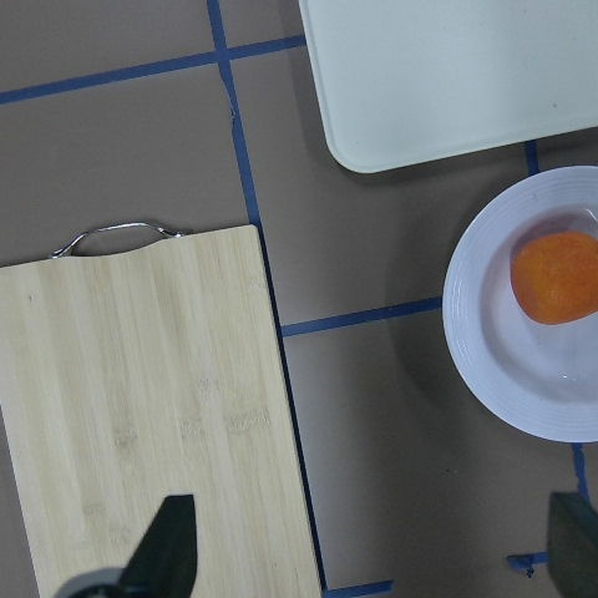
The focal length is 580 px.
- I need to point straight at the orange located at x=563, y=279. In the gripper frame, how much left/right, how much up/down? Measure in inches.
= 6.4 right, 1.7 up
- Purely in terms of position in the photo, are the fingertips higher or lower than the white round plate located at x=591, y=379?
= lower
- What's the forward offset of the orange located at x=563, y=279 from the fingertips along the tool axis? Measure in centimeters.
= 27.2
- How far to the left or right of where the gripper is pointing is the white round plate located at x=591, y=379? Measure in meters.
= 0.212 right
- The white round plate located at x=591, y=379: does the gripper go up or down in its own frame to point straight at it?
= down
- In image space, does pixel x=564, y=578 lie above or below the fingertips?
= below
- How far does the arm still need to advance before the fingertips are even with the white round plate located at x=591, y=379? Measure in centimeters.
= 32.5
